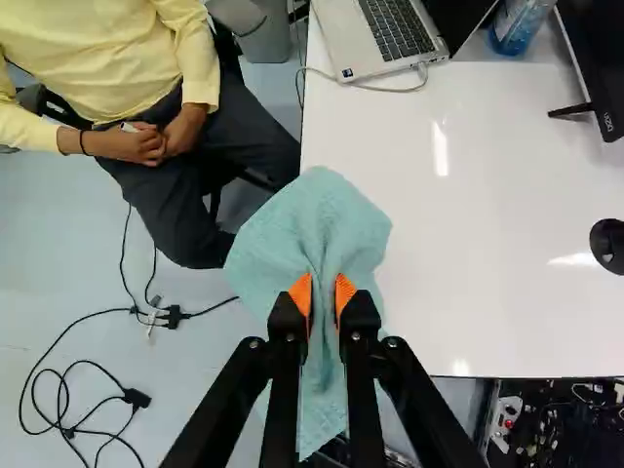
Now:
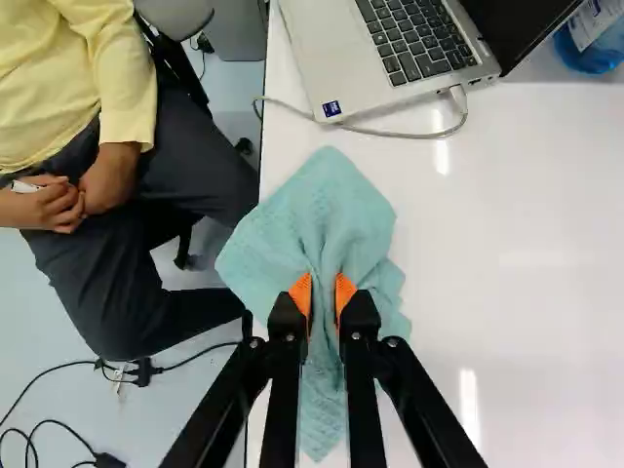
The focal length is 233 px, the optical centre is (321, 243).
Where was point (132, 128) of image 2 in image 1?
[204, 94]
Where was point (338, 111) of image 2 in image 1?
[351, 74]
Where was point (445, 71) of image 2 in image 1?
[415, 54]
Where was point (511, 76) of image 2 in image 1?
[456, 57]
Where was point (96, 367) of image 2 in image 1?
[130, 312]
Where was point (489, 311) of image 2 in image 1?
[434, 181]
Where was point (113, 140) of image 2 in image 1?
[192, 101]
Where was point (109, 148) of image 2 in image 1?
[188, 107]
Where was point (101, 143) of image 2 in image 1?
[183, 103]
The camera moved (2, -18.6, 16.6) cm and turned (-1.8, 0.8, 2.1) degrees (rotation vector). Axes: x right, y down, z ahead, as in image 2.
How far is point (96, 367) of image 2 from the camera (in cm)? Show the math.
Match in image 1: (130, 312)
Lens distortion: too large to triangulate
Estimated depth: about 97.4 cm
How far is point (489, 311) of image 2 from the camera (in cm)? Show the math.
Match in image 1: (434, 181)
Lens distortion: small
With the camera's turn undone = (434, 181) rotated by (1.8, -0.8, -2.1) degrees = (429, 169)
Shift in y = 169 - 311 = -142 px
Pixels from centre = 169 - 243 = -74 px
Depth = (focal length * move down - pixels from centre * move ahead) / shift = (233 * (-18.6) - (-74) * 16.6) / (-142) = (-4333.8 - (-1228.4)) / (-142) = -3105.4 / (-142) = 21.9 cm
